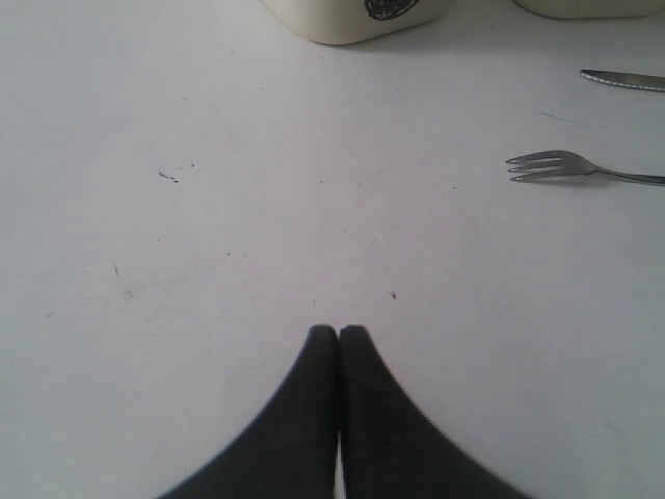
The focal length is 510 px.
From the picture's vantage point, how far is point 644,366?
21.8 centimetres

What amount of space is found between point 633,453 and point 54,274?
0.803 feet

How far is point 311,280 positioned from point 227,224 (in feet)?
0.174

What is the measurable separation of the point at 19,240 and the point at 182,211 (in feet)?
0.239

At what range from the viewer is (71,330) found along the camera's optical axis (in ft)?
0.688

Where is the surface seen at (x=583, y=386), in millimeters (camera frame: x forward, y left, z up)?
(210, -103, -65)

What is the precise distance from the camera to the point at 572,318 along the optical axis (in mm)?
231

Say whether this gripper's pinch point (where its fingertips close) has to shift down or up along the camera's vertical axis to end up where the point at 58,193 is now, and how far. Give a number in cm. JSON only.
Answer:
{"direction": "up", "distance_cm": 4.8}

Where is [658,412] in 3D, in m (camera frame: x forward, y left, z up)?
(0.204, -0.130, -0.074)

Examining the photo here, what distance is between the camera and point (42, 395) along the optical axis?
191 mm

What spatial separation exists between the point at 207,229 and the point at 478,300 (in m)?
0.132

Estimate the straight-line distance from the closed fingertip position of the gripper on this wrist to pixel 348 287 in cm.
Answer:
11.3

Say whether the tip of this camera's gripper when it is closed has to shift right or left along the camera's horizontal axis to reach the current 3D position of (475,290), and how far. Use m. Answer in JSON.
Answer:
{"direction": "right", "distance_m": 0.065}

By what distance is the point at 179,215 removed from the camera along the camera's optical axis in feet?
0.832

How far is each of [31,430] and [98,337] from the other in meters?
0.040

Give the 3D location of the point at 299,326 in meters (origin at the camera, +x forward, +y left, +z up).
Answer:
(0.216, 0.013, -0.043)

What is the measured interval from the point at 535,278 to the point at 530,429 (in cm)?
7.5

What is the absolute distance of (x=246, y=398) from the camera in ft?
0.637

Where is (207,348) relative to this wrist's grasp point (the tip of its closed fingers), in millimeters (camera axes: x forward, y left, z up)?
(88, 51, -18)

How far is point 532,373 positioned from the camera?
21.2 cm

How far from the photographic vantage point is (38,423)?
0.603ft

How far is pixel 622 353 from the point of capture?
22.2 cm
